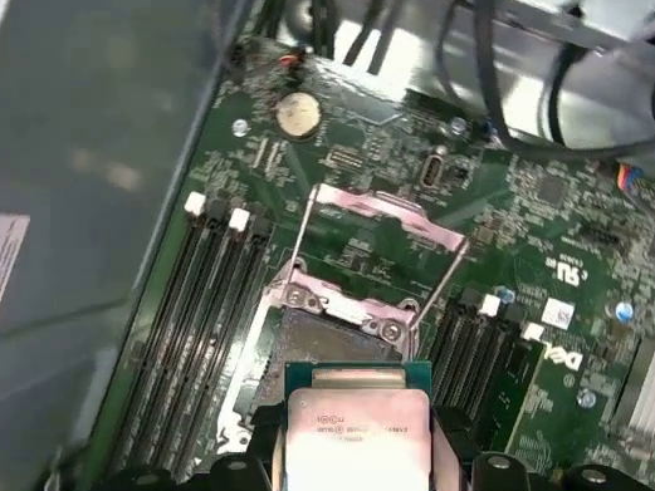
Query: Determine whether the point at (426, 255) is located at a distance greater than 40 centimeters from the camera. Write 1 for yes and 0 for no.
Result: 0
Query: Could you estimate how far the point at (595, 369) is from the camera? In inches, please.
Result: 9.1 inches
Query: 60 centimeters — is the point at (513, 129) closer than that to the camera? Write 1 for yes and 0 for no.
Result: 1
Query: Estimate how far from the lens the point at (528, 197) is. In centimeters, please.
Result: 23.2 centimeters
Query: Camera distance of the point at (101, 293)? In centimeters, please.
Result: 19.4 centimeters
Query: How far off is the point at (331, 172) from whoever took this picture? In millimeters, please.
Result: 233 millimeters
